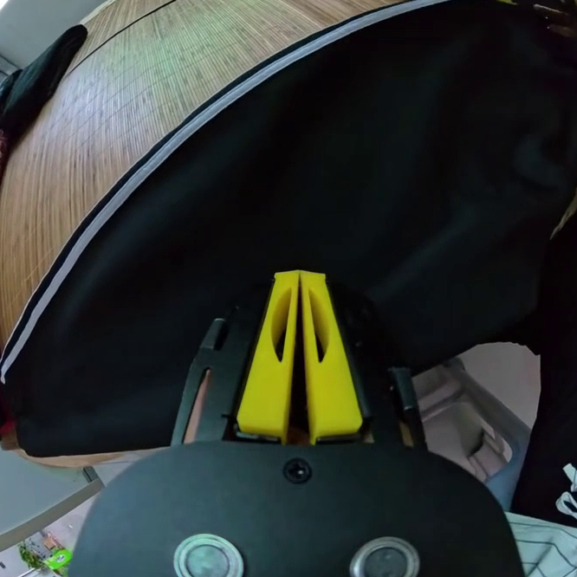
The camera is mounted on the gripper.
Check whether the distance from the camera to the black pants at (364,160) is below 21 inches.
a: No b: Yes
b
What's the distance from my viewpoint to the spot at (199,225)?
a: 2.4 inches b: 4.8 inches c: 9.5 inches d: 18.8 inches
c
How far is the spot at (461,146) from where the picture was taken?
a: 14.5 inches b: 7.8 inches
b
Give the depth of the spot at (235,87) relative to the camera.
a: 8.7 inches b: 14.4 inches
a
